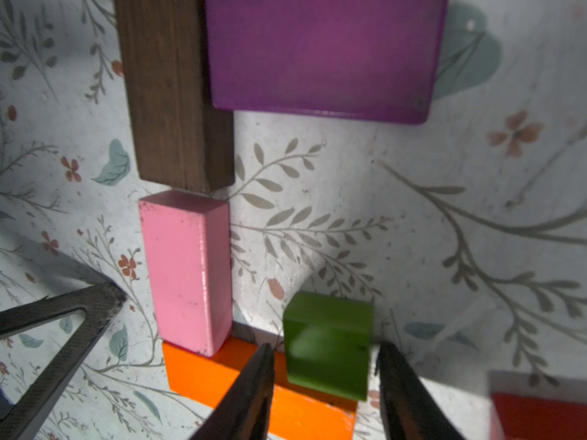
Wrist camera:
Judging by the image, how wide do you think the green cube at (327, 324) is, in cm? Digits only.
2.9

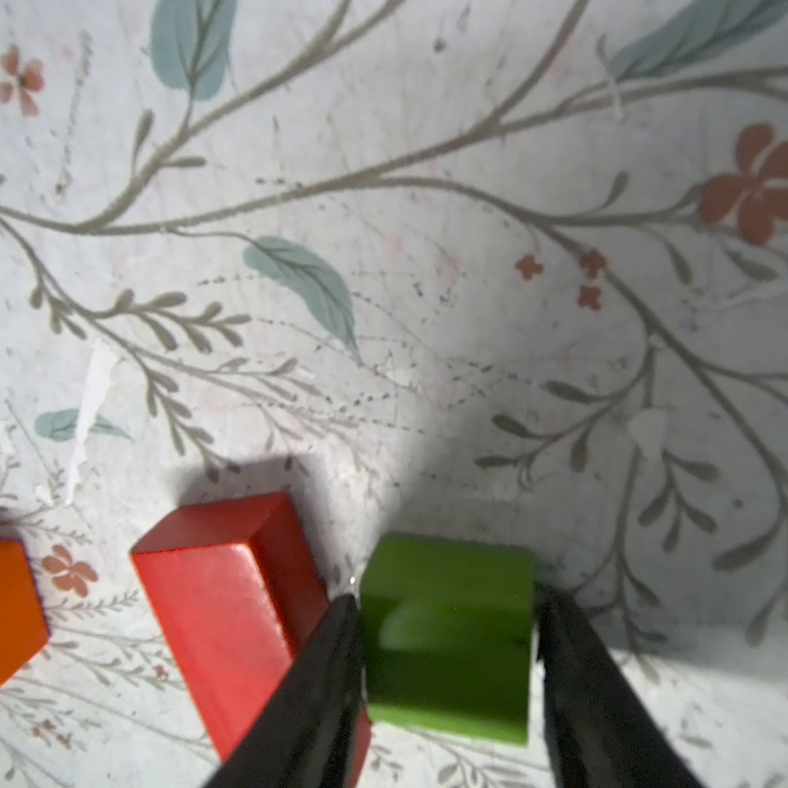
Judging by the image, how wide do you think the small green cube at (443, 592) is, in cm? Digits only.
2.9

